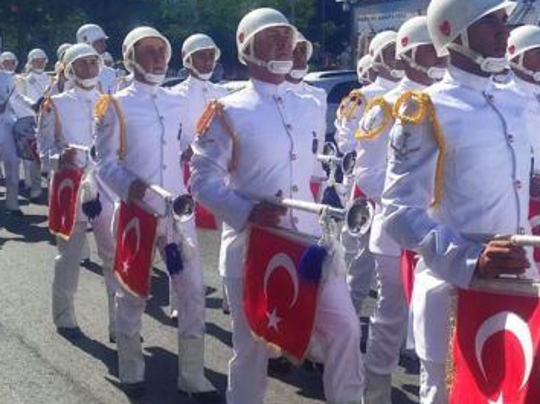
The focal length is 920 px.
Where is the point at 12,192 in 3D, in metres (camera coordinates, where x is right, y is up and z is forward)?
(-3.72, 0.13, 13.34)

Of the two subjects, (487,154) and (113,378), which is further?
(113,378)

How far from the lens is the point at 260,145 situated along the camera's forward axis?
4849 millimetres

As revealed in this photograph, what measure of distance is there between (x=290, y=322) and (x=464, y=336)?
50.3 inches

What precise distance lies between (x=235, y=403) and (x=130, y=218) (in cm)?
172

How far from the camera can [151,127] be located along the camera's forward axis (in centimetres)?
630

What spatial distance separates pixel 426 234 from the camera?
11.0 ft

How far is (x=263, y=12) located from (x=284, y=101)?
20.5 inches

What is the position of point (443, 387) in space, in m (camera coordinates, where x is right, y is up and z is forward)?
(0.64, -0.68, 3.40)

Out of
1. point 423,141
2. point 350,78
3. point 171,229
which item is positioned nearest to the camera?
point 423,141

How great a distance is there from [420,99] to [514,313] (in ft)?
3.14

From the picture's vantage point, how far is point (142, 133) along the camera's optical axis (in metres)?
6.27

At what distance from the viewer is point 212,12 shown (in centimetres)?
5862

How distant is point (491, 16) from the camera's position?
3.62 metres

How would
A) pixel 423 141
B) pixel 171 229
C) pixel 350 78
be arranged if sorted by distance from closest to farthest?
pixel 423 141 → pixel 171 229 → pixel 350 78

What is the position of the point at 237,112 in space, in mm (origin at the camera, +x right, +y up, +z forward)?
(-174, 479, 4875)

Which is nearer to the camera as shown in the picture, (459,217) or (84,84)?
(459,217)

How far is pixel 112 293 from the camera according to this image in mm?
6869

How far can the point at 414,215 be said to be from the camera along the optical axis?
344 centimetres

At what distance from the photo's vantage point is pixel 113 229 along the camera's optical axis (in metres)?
6.53

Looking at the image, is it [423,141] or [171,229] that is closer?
[423,141]

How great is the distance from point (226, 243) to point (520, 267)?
208 centimetres

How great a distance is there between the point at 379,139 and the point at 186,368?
198 centimetres
